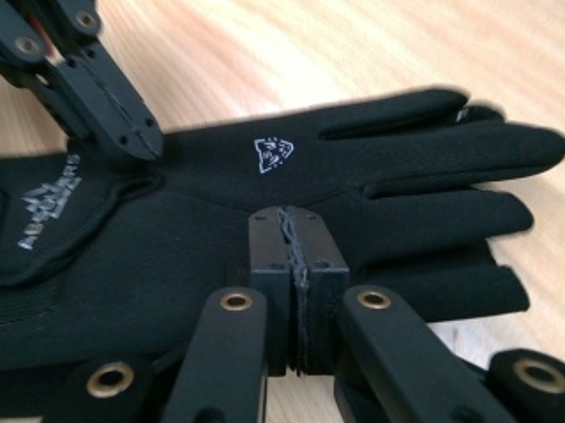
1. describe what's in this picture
A black glove with white printed logos lies on a light wood-grain surface, with a dark gripper in front of it and another dark jointed gripper at the upper left.
2. Tell me the distance between the camera and the point at (477, 124). [cm] Roughly is fine. Return JSON.
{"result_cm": 17}
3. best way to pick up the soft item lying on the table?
pinch a fold of fabric and lift
4. Which is the more faraway one, the point at (87, 219) or the point at (348, 397)? Return JSON.
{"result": "point at (87, 219)"}
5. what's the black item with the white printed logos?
a glove
6. What's the z-distance of the glove seen at (168, 256) from the camera in cm? Roughly is fine. Return JSON.
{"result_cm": 13}
